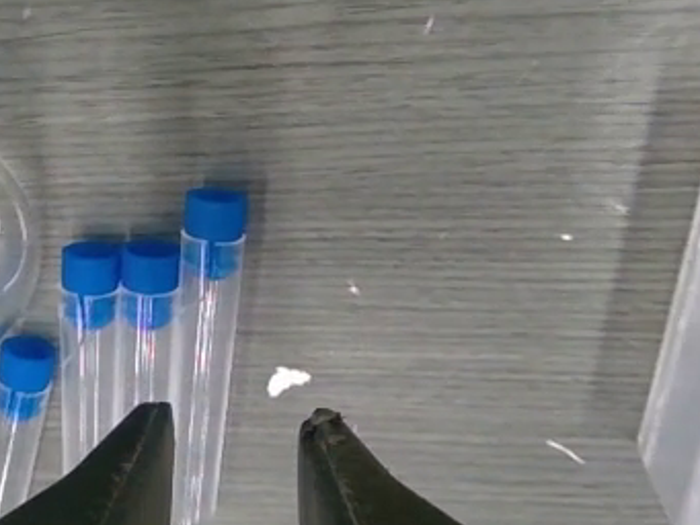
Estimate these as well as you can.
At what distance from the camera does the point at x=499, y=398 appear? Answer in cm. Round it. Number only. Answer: 20
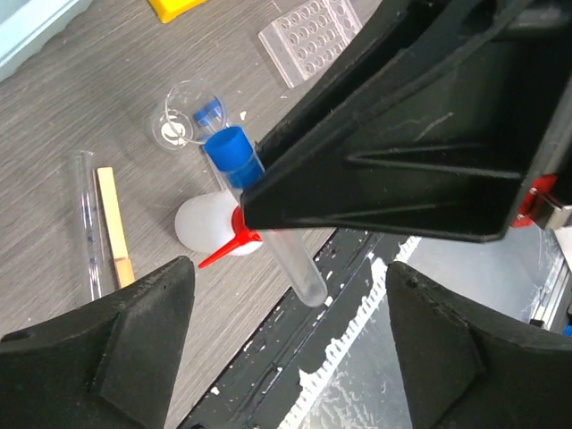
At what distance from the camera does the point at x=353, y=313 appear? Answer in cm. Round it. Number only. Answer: 53
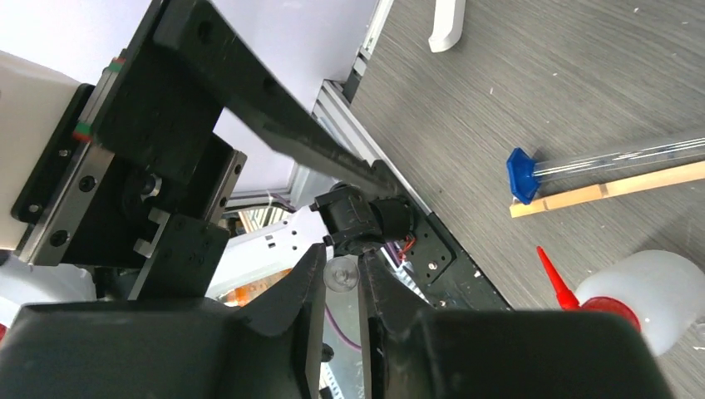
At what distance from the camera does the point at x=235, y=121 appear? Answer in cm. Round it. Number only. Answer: 65
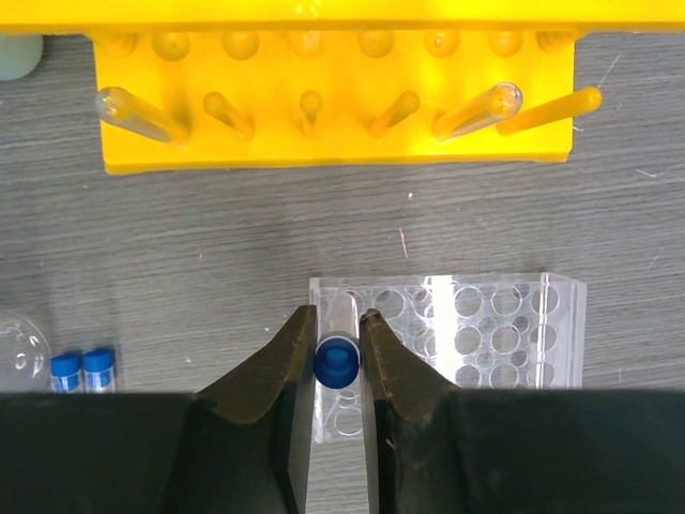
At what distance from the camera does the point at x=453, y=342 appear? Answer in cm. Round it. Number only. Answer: 25
